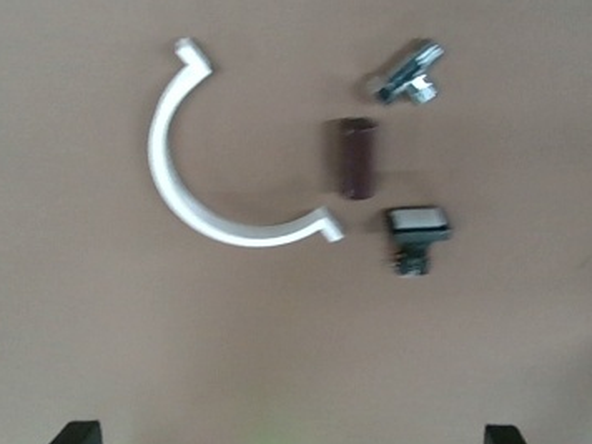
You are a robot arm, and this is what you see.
How far is the surface at [476, 62] from me, looking through this camera? 0.50 metres or so.
Do you think the surface at [313, 338] or the surface at [576, 64] is closer to the camera? The surface at [576, 64].
Determine whether the surface at [105, 315] is located at a distance greater than 1.2 metres from the camera. no
